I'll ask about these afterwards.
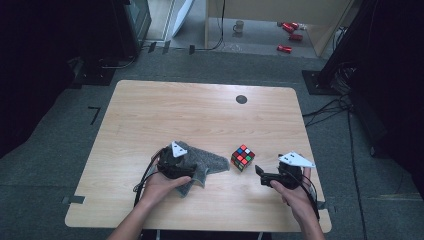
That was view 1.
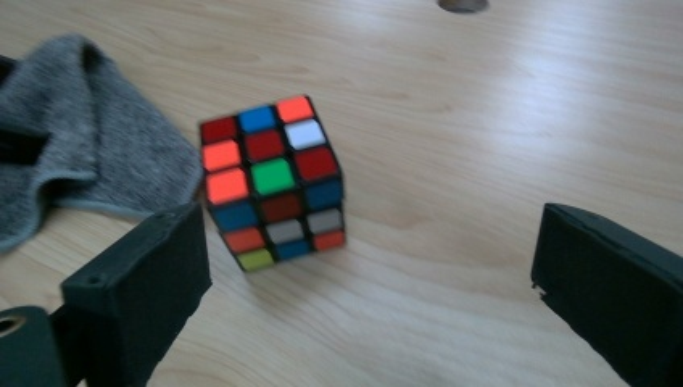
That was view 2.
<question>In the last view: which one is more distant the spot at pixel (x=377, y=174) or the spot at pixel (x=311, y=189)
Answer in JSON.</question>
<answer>{"result": "spot at pixel (x=377, y=174)"}</answer>
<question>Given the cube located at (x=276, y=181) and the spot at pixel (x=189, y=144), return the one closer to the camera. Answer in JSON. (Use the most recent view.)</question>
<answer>{"result": "cube located at (x=276, y=181)"}</answer>
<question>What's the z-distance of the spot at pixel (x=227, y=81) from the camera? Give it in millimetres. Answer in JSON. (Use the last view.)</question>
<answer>{"result_mm": 282}</answer>
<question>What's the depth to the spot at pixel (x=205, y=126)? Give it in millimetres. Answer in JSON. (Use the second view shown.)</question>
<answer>{"result_mm": 162}</answer>
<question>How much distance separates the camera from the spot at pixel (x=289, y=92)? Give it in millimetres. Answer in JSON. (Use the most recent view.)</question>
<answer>{"result_mm": 267}</answer>
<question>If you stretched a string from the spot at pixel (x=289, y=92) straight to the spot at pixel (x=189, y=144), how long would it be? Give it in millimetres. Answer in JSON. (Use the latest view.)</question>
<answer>{"result_mm": 85}</answer>
